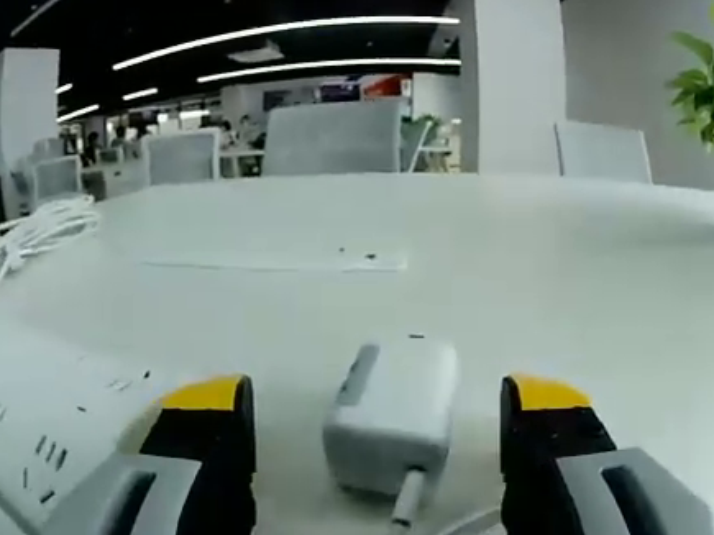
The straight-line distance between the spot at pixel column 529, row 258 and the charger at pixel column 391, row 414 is 246mm.
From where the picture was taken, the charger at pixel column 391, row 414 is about 82mm away.
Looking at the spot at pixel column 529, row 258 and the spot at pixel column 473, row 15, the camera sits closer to the spot at pixel column 529, row 258.
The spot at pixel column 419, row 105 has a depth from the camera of 3830mm.
